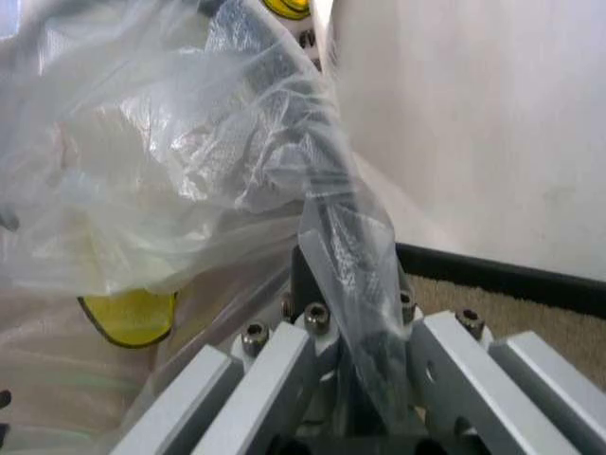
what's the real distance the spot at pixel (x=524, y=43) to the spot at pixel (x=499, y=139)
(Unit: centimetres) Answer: 8.7 cm
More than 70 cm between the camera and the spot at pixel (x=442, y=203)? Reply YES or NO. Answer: NO
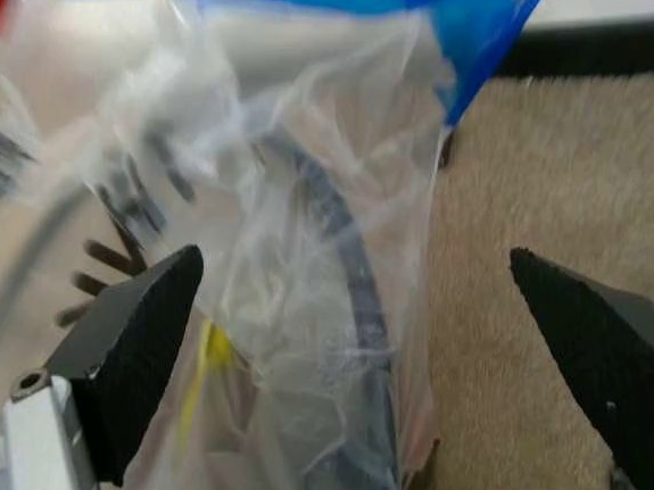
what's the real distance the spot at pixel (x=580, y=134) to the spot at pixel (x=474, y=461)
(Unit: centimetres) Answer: 26.5 cm
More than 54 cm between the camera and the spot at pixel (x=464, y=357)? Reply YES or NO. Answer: NO
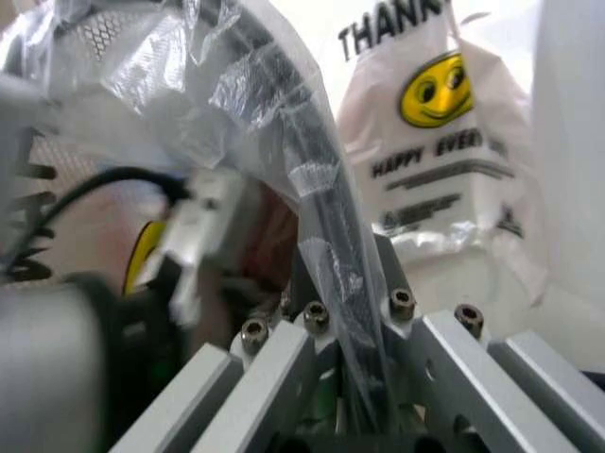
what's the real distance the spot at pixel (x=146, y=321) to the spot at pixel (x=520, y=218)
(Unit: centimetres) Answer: 34.9 cm
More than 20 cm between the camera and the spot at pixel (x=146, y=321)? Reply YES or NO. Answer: NO
